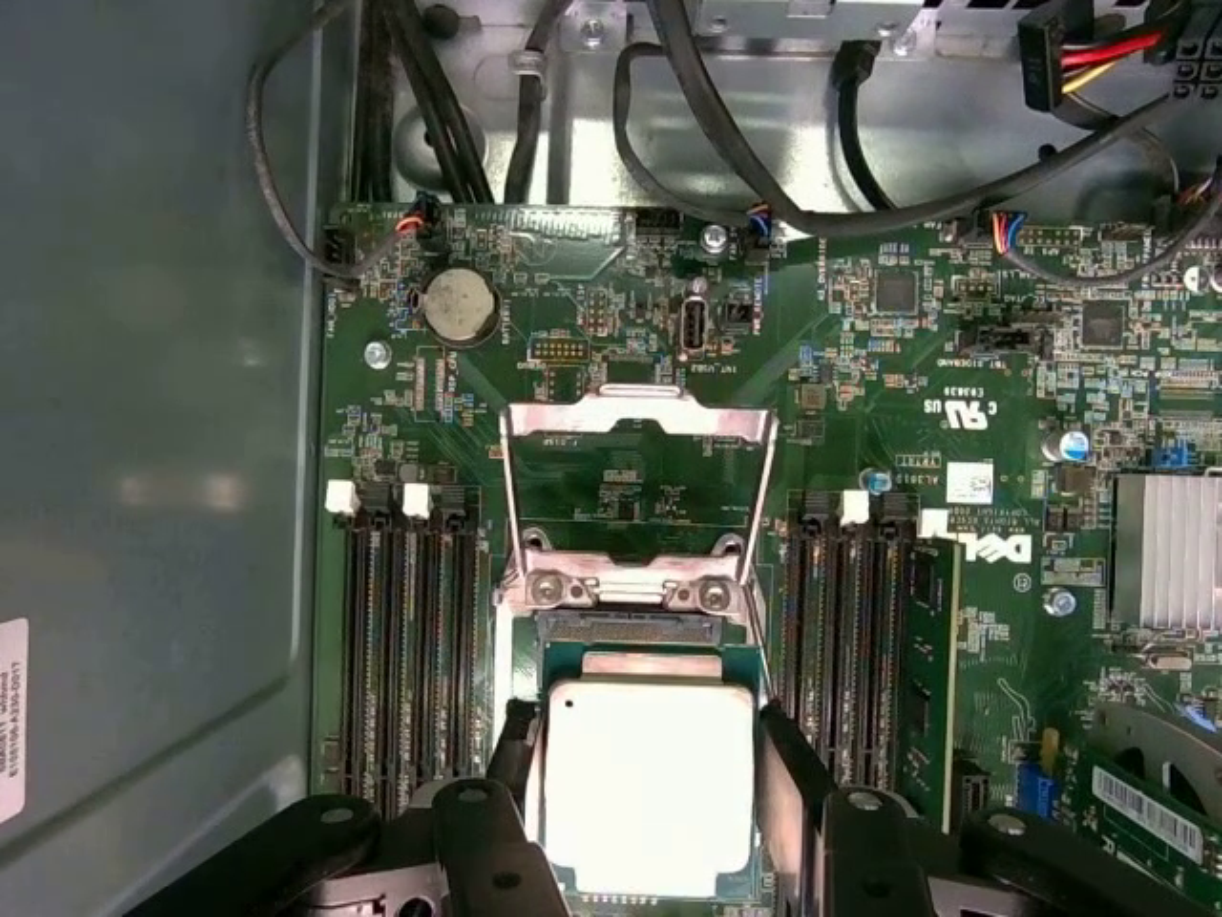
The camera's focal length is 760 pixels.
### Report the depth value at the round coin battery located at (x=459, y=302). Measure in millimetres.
~211 mm

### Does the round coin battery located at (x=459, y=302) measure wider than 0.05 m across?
No

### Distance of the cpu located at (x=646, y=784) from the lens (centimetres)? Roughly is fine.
~15 cm

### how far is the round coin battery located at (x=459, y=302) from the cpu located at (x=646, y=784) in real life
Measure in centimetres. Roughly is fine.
~13 cm

